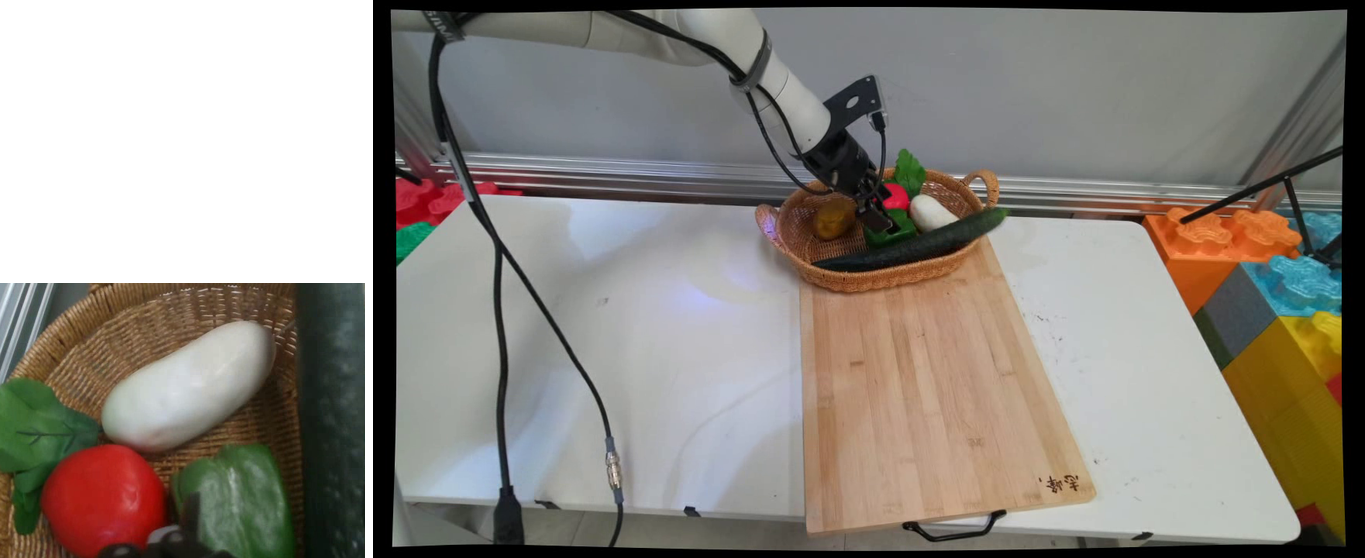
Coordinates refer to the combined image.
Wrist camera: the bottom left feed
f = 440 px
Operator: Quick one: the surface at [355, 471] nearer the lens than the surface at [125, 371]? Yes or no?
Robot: yes
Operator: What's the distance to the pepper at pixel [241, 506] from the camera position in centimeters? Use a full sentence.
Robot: The pepper at pixel [241, 506] lies at roughly 22.8 cm from the camera.
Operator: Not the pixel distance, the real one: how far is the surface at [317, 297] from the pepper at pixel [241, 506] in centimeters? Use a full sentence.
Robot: Taking depth into account, the surface at [317, 297] and the pepper at pixel [241, 506] are 11.5 cm apart.
